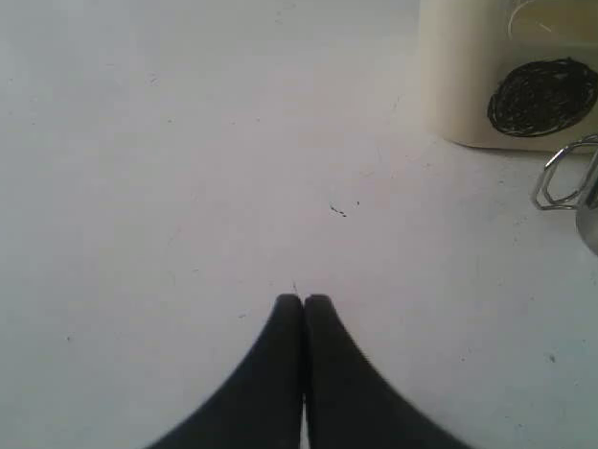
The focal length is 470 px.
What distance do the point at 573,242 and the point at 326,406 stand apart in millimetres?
289

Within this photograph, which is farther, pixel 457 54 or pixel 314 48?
pixel 314 48

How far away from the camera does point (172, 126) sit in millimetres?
406

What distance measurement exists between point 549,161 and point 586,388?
6.77 inches

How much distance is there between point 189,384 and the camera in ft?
0.805

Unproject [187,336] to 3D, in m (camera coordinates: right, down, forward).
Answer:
(-0.062, 0.061, 0.264)

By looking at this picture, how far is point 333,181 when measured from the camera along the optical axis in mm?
350

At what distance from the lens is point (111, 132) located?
401 millimetres

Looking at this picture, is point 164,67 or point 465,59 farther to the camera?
point 164,67

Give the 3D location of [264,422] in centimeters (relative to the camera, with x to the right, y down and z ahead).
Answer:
(-0.5, 2.7, 6.7)

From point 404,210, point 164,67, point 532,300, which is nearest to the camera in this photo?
point 532,300

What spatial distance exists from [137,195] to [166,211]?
0.099ft

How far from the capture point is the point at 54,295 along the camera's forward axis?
0.933 feet

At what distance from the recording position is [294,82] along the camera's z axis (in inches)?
17.81

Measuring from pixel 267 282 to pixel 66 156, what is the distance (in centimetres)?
21.1

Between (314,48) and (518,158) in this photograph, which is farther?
(314,48)

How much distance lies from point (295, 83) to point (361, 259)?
224 mm

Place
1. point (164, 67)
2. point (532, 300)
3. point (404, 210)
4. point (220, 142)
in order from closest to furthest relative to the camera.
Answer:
point (532, 300) → point (404, 210) → point (220, 142) → point (164, 67)

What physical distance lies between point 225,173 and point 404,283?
16.0 centimetres

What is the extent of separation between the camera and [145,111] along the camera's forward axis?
423 millimetres

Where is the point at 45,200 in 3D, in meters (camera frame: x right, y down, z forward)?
(-0.182, -0.017, 0.341)

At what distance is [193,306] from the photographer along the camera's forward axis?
0.909ft

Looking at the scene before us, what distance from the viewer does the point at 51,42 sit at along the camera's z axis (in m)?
0.530
